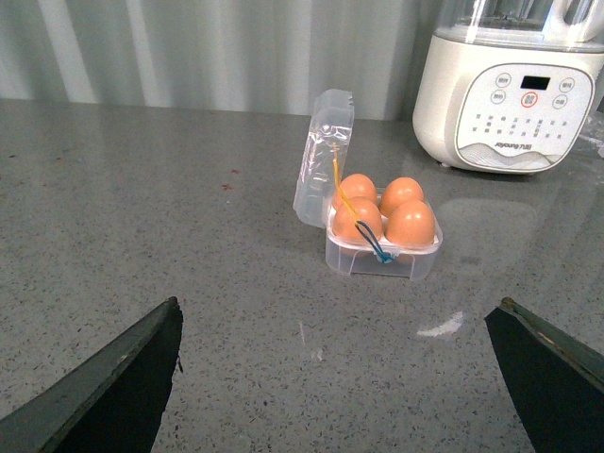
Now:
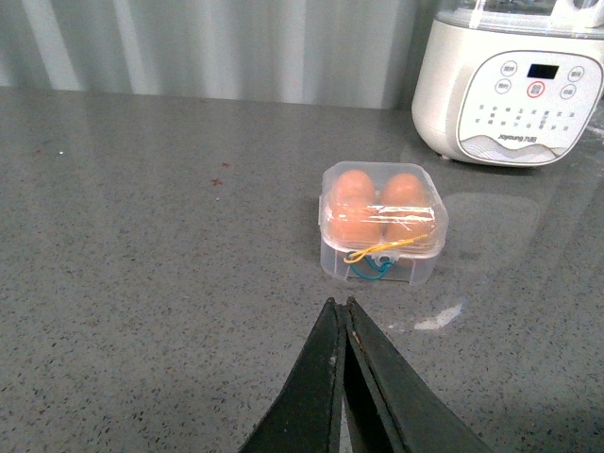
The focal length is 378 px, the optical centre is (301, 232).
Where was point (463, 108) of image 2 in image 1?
[461, 117]
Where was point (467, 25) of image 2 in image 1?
[464, 41]
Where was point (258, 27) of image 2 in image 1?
[265, 43]
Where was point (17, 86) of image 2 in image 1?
[36, 99]
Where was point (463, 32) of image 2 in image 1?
[460, 47]
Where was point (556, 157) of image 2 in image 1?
[551, 163]
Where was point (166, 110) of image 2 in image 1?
[177, 121]
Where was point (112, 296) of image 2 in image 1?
[131, 288]
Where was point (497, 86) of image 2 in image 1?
[493, 96]
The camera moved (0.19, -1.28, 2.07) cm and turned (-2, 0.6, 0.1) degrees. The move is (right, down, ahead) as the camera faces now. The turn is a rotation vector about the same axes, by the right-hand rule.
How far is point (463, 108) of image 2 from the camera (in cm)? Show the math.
Same point in image 1: (461, 117)
Lens distortion: small
Without the rotation = (461, 117) rotated by (2, -0.6, -0.1) degrees = (458, 103)
Shift in x = 458 - 463 = -5 px, too small to triangulate
Estimated depth ≈ 43.8 cm
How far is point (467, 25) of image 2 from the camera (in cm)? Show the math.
Same point in image 1: (464, 41)
Lens distortion: small
Without the rotation = (464, 41) rotated by (2, -0.6, -0.1) degrees = (462, 25)
Shift in x = 462 - 467 = -5 px, too small to triangulate
Estimated depth ≈ 41.8 cm
